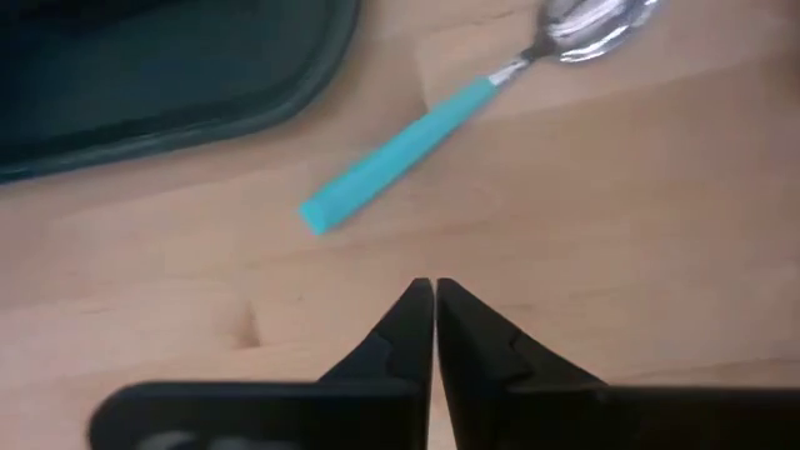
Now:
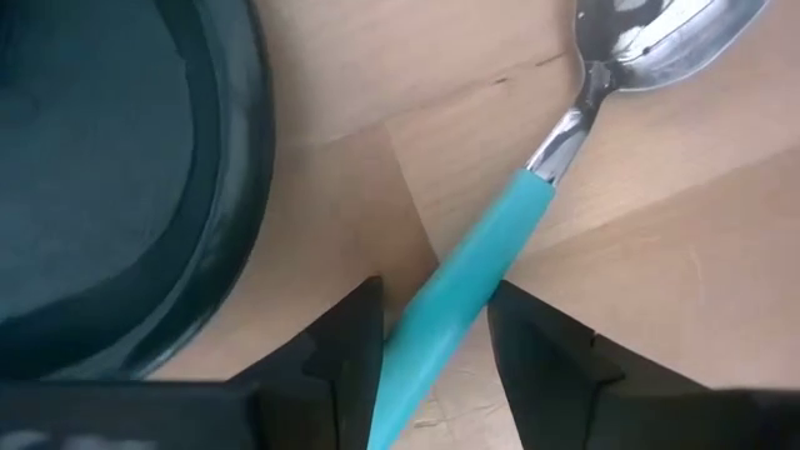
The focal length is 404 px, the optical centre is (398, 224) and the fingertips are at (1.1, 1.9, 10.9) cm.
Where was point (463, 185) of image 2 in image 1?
[450, 80]
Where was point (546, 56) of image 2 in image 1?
[502, 13]
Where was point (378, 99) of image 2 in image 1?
[413, 22]
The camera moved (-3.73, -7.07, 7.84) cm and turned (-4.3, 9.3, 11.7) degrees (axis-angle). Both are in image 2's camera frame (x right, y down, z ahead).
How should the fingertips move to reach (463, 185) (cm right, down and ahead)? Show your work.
In image 1: (450, 80)
Lens distortion: small
With the camera's turn undone = (450, 80) rotated by (4.3, -9.3, -11.7) degrees = (351, 44)
Shift in y = 44 - 185 = -141 px
Pixels from centre = 44 - 224 = -180 px
Depth = (focal length * move down - pixels from centre * move ahead) / shift = (404 * (-7.07) - (-180) * 7.84) / (-141) = (-2856.28 - (-1411.2)) / (-141) = -1445.08 / (-141) = 10.2 cm
Right of the camera = (x - centre x) * depth / focal length = (463 - 398) * 10.2 / 404 = 1.6 cm
Down from the camera = (y - centre y) * depth / focal length = (185 - 224) * 10.2 / 404 = -1.0 cm
From the fingertips = (right, down, depth) - fingertips = (1.6, -1.0, 10.2) - (1.1, 1.9, 10.9) = (0.5, -2.9, -0.7) cm
Between the fingers? no
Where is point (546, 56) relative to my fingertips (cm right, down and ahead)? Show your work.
In image 1: (502, 13)
Lens distortion: small
With the camera's turn undone = (502, 13) rotated by (4.3, -9.3, -11.7) degrees = (389, -33)
Shift in x = 389 - 546 = -157 px
Pixels from centre = 389 - 398 = -9 px
Depth = (focal length * move right - pixels from centre * move ahead) / shift = (404 * (-3.73) - (-9) * 7.84) / (-157) = (-1506.92 - (-70.56)) / (-157) = -1436.36 / (-157) = 9.1 cm
Right of the camera = (x - centre x) * depth / focal length = (546 - 398) * 9.1 / 404 = 3.3 cm
Down from the camera = (y - centre y) * depth / focal length = (56 - 224) * 9.1 / 404 = -3.8 cm
From the fingertips = (right, down, depth) - fingertips = (3.3, -3.8, 9.1) - (1.1, 1.9, 10.9) = (2.2, -5.7, -1.8) cm
Between the fingers? no
